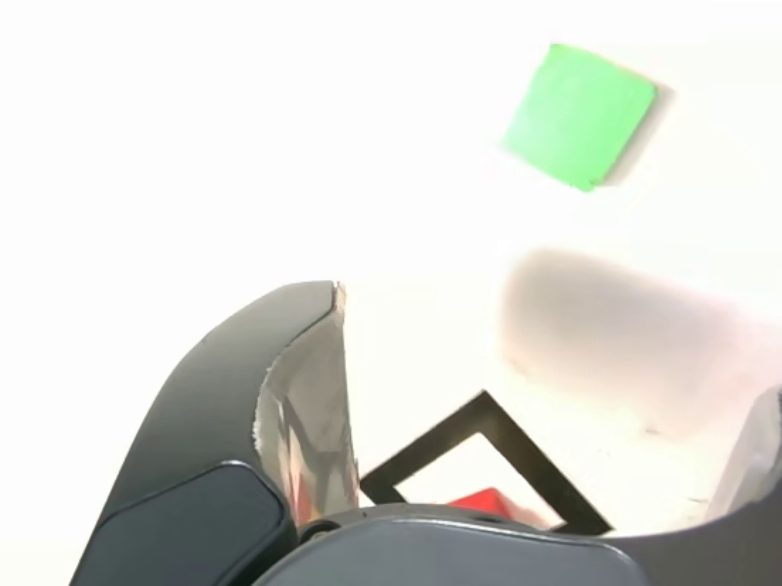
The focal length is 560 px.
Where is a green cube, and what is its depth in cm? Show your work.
Location: (578, 115)
Edges: (528, 92), (626, 141)
Apparent size = sqrt((626 - 528)^2 + (141 - 92)^2) = 110 px
Real size: about 3.9 cm
Depth = focal length * real size / apparent size = 560 * 3.9 / 110 = 19.9 cm
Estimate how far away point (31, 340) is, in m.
0.34
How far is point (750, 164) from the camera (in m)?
0.22
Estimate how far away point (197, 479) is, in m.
0.07
